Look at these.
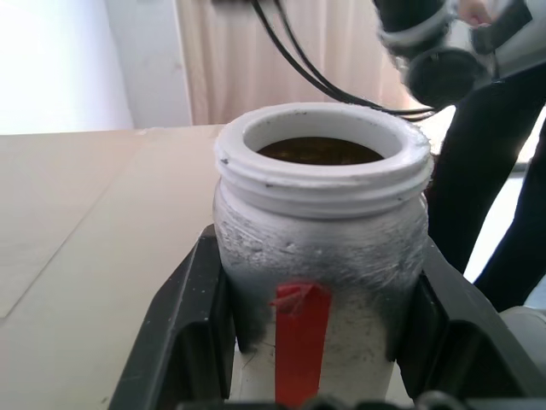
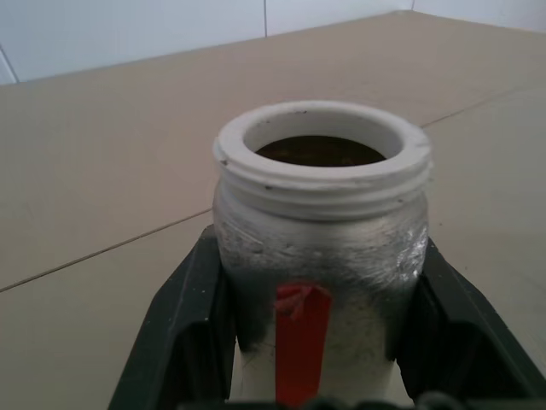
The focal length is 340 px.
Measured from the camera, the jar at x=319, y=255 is 5.5 cm away.
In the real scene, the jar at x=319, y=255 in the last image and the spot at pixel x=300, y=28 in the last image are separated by 63.4 cm, point to point.
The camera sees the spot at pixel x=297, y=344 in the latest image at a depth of 6.3 cm.
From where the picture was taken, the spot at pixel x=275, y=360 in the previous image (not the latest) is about 6.7 cm away.
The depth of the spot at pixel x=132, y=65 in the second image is 47.8 cm.
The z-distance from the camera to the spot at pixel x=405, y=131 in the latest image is 6.4 cm.
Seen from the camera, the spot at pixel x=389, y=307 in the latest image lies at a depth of 6.3 cm.
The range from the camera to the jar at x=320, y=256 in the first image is 5.6 cm.
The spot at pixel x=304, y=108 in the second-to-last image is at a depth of 7.0 cm.
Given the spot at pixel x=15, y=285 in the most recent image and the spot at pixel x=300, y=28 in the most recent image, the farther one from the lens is the spot at pixel x=300, y=28 in the most recent image.
